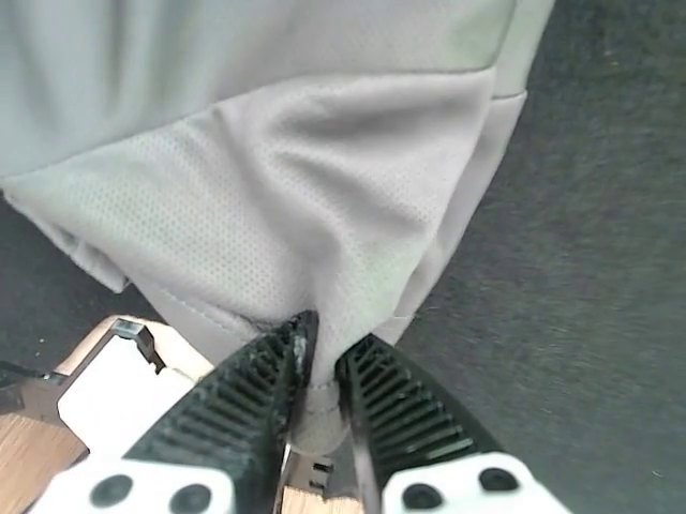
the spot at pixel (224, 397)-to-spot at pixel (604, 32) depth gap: 3.6 cm
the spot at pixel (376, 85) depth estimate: 13.6 cm
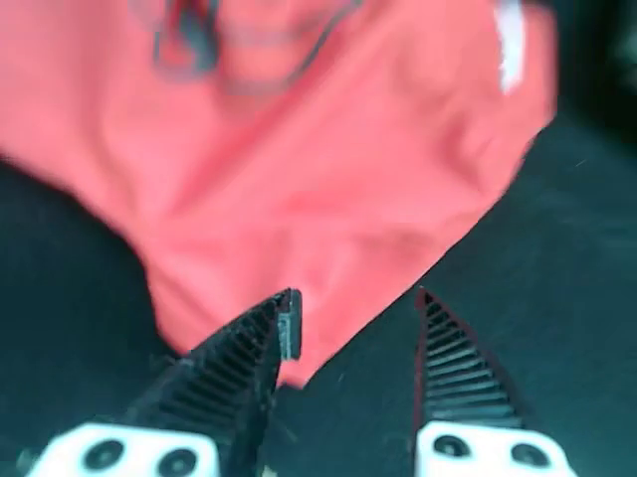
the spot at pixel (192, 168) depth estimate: 20.6 cm
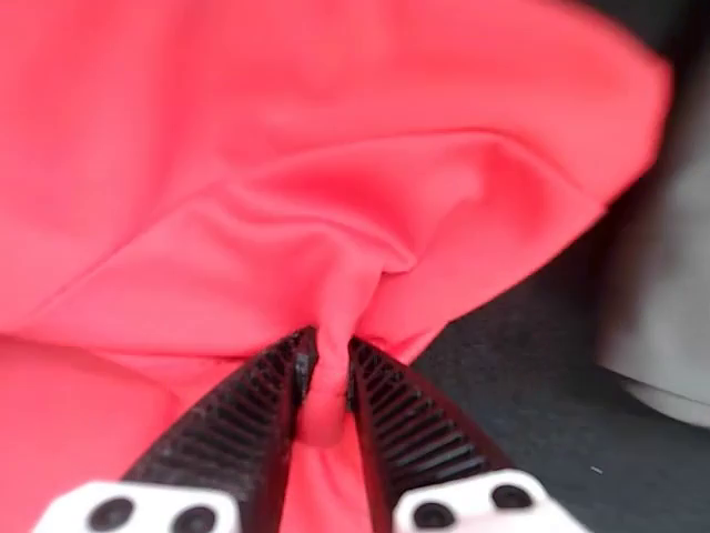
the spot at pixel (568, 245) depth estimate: 13.4 cm
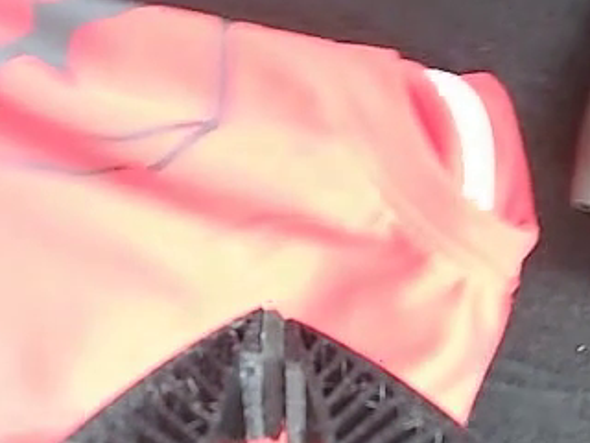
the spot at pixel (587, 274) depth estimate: 25.0 cm
